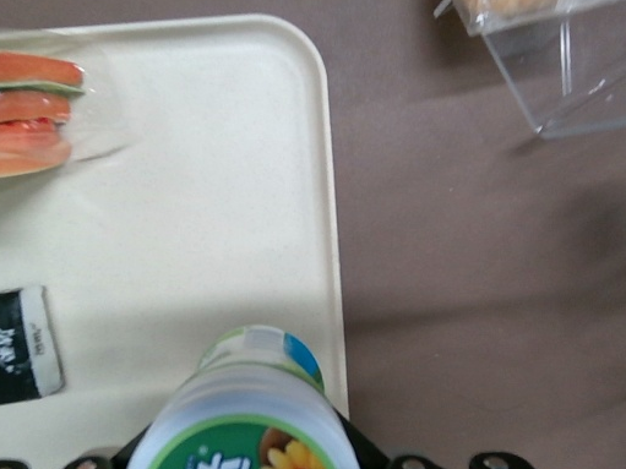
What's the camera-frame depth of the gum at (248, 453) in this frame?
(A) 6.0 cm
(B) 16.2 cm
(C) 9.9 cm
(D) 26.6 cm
(C)
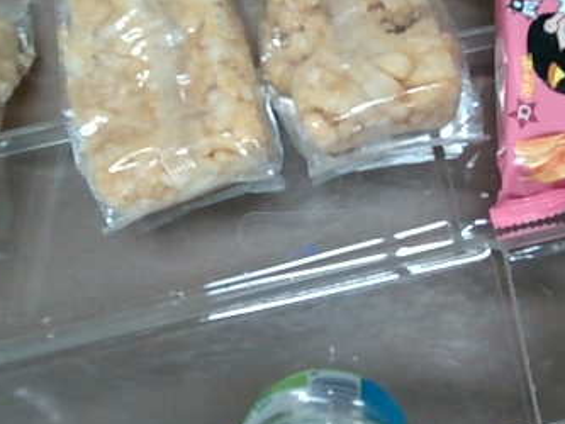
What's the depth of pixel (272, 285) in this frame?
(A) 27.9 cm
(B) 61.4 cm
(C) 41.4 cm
(A)
